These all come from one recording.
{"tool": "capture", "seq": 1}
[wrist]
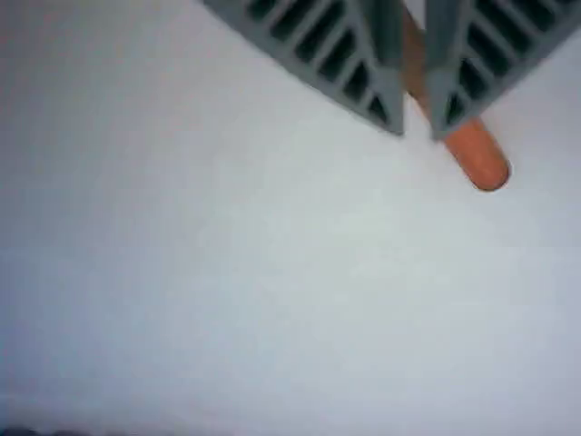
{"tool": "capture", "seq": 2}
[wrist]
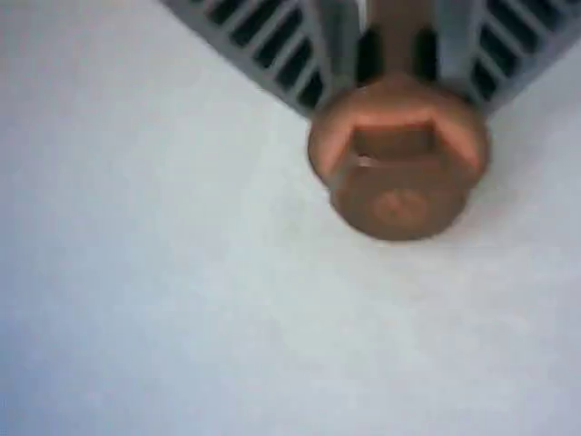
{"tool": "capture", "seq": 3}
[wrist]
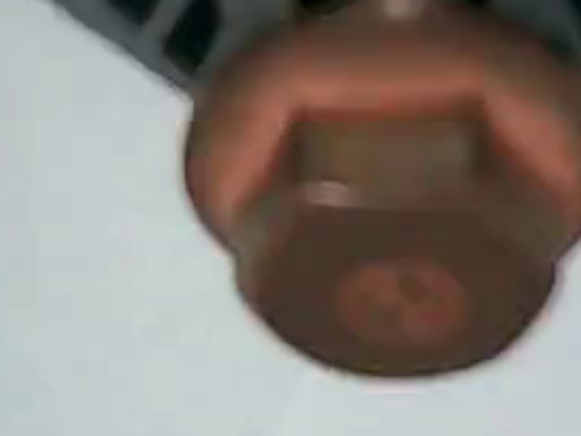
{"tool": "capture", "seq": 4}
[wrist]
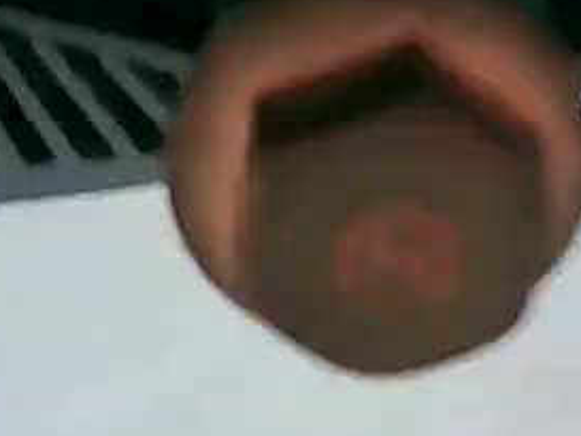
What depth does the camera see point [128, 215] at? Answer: 253 millimeters.
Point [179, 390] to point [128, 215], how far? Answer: 49 millimeters.
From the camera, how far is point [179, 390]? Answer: 238 millimeters.
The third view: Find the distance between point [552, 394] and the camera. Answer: 256 millimeters.
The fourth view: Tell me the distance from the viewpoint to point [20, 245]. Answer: 232 millimeters.
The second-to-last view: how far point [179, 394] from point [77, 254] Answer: 45 millimeters.
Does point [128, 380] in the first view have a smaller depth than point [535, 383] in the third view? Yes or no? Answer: Yes.
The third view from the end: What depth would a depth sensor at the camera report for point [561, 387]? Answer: 183 millimeters.
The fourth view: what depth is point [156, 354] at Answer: 239 millimeters.
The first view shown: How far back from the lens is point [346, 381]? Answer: 173 millimeters.
